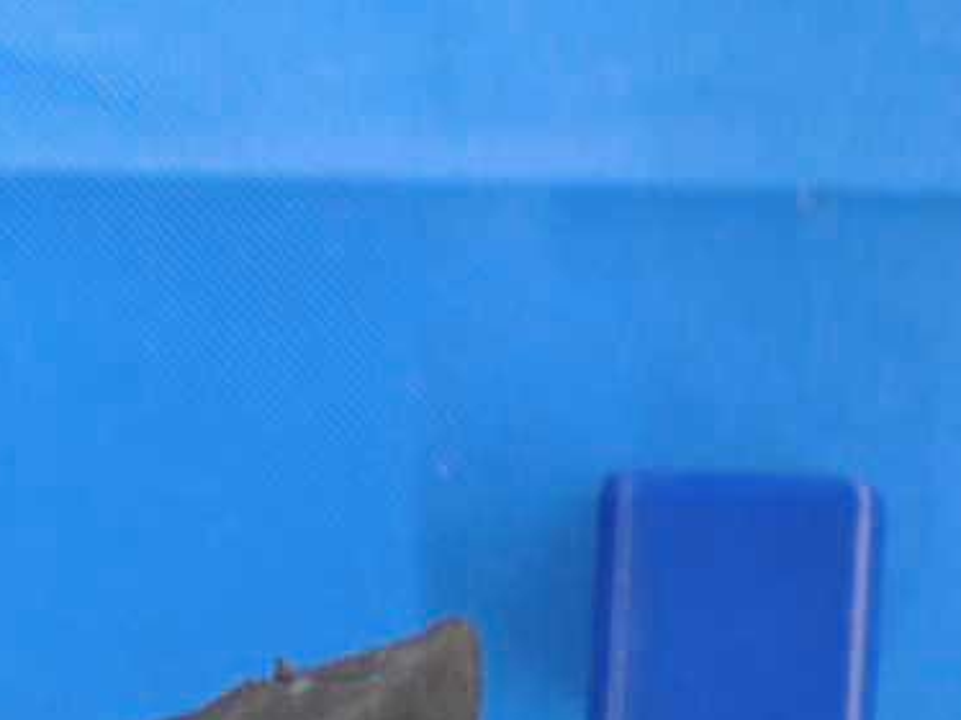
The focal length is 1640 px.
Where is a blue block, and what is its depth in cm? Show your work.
Location: (731, 623)
Opposite edges: (593, 618), (868, 625)
Size in pixels = √((868 − 593)² + (625 − 618)²) = 275 px
Physical size ≈ 3.7 cm
Distance from the camera = focal length × physical size ÷ size in pixels = 1640 × 3.7 ÷ 275 = 22.1 cm
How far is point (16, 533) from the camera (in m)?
0.26
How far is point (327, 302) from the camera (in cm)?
25.6
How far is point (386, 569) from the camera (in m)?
0.26
